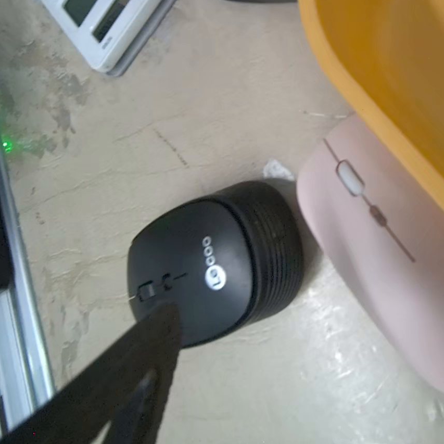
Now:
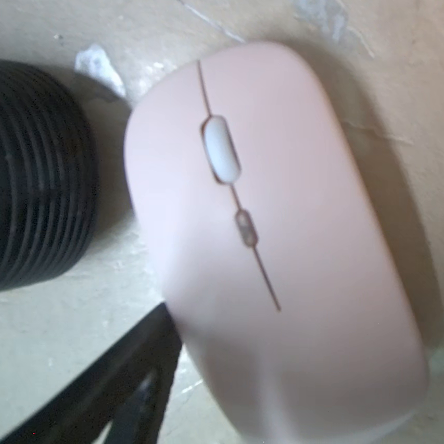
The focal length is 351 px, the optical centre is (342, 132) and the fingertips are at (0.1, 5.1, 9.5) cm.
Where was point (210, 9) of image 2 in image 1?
[322, 108]
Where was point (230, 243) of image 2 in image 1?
[371, 228]
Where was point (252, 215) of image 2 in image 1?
[378, 206]
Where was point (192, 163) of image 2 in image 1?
[337, 191]
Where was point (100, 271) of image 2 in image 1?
[313, 296]
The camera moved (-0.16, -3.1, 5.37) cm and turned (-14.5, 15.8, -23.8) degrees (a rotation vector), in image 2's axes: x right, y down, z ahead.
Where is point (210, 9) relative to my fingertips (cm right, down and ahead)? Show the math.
Same point in image 1: (322, 108)
Lens distortion: small
Without the rotation = (322, 108) rotated by (14.5, -15.8, 23.8) degrees = (252, -15)
Shift in x = 252 - 210 = 42 px
Pixels from centre = 252 - 342 = -90 px
Depth = (focal length × move right - pixels from centre × move ahead) / shift = (351 × (-0.16) - (-90) × 5.37) / 42 = (-56.16 - (-483.3)) / 42 = 427.14 / 42 = 10.2 cm
Right of the camera ≈ -3.8 cm
Down from the camera ≈ -3.3 cm
From the fingertips = (right, down, depth) - fingertips = (-3.8, -3.3, 10.2) - (0.1, 5.1, 9.5) = (-3.9, -8.4, 0.7) cm
Is that point where the fingertips would close? no
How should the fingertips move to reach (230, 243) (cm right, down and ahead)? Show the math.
Same point in image 1: (371, 228)
Lens distortion: small
Without the rotation = (371, 228) rotated by (14.5, -15.8, 23.8) degrees = (253, 124)
Shift in y = 124 - 243 = -119 px
Pixels from centre = 124 - 132 = -8 px
Depth = (focal length × move down - pixels from centre × move ahead) / shift = (351 × (-3.1) - (-8) × 5.37) / (-119) = (-1088.1 - (-42.96)) / (-119) = -1045.14 / (-119) = 8.8 cm
Right of the camera ≈ -2.8 cm
Down from the camera ≈ 2.6 cm
From the fingertips = (right, down, depth) - fingertips = (-2.8, 2.6, 8.8) - (0.1, 5.1, 9.5) = (-2.9, -2.5, -0.7) cm
Is that point where the fingertips would close? no
